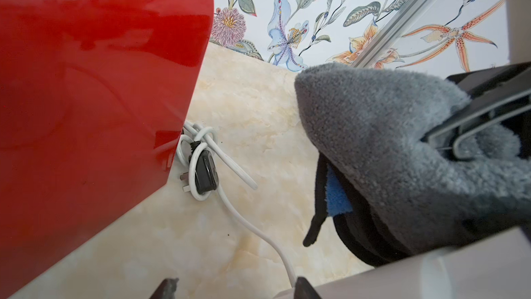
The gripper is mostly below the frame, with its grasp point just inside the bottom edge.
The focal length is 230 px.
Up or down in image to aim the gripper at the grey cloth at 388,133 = up
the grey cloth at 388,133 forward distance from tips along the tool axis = 26 millimetres
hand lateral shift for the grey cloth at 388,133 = 62 millimetres right
